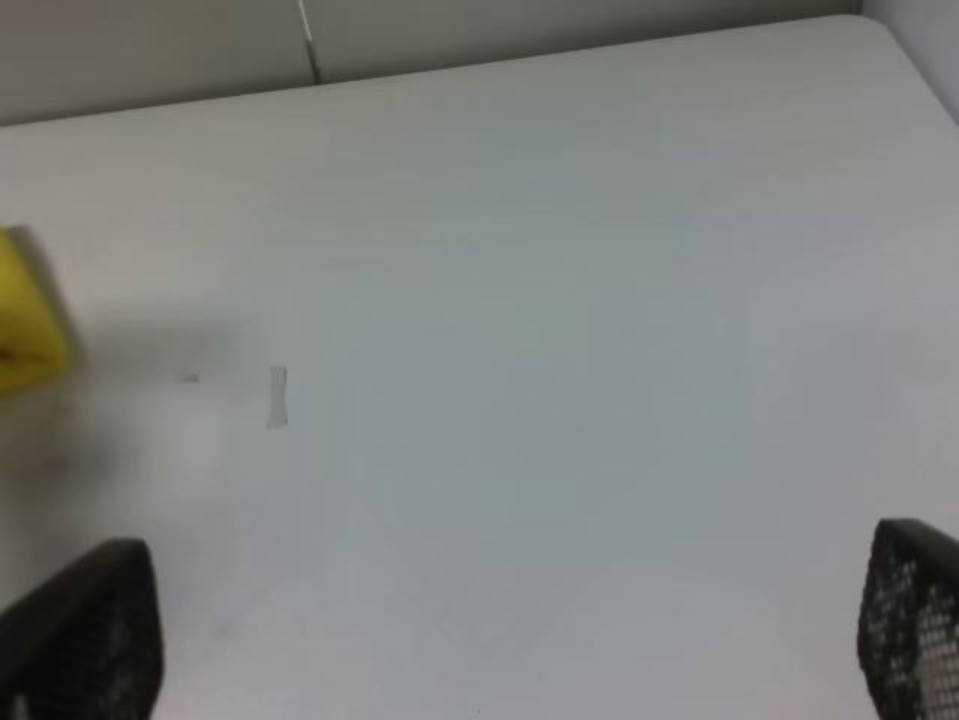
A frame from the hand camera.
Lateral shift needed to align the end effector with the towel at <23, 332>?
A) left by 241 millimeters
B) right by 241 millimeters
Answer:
A
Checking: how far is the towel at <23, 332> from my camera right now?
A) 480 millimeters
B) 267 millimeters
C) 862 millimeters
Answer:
A
